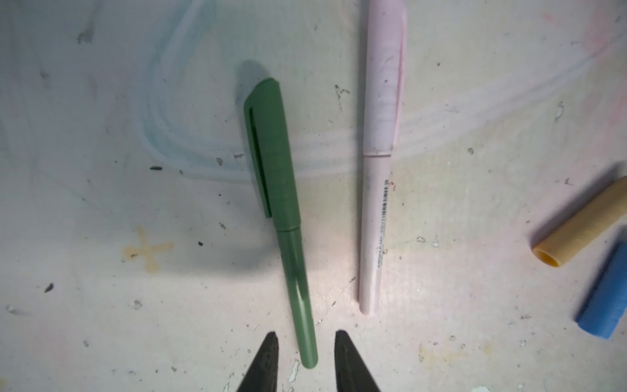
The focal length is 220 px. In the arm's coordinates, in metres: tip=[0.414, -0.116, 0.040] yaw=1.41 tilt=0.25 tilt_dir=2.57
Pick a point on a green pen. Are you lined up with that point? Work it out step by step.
Green pen: pixel (281, 218)
Spot straight below the gripper: (298, 306)
Gap right in the image ≈ -0.008 m
Gap up in the image ≈ 0.045 m
Image right, in the arm's axes = (cos(yaw), sin(yaw)) = (cos(1.41), sin(1.41)) = (0.160, 0.987)
Image up, in the arm's axes = (-sin(yaw), cos(yaw)) = (-0.987, 0.160)
Move = gap right × image right + gap up × image up = -0.008 × (0.160, 0.987) + 0.045 × (-0.987, 0.160) = (-0.046, -0.001) m
New position = tip + move = (0.414, -0.116) + (-0.046, -0.001) = (0.368, -0.117) m
Distance to move = √((-0.046)² + (-0.001)²) = 0.046 m
Lined up (within 0.02 m)? 0.046 ≥ 0.02, so no
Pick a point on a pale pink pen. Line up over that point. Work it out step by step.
Pale pink pen: pixel (379, 170)
Spot straight below the gripper: (298, 306)
Gap right in the image ≈ 0.037 m
Gap up in the image ≈ 0.066 m
Image right, in the arm's axes = (cos(yaw), sin(yaw)) = (cos(1.41), sin(1.41)) = (0.160, 0.987)
Image up, in the arm's axes = (-sin(yaw), cos(yaw)) = (-0.987, 0.160)
Move = gap right × image right + gap up × image up = 0.037 × (0.160, 0.987) + 0.066 × (-0.987, 0.160) = (-0.059, 0.047) m
New position = tip + move = (0.414, -0.116) + (-0.059, 0.047) = (0.355, -0.069) m
Distance to move = √((-0.059)² + 0.047²) = 0.075 m
Lined up before moving (within 0.02 m)? 0.075 ≥ 0.02, so no
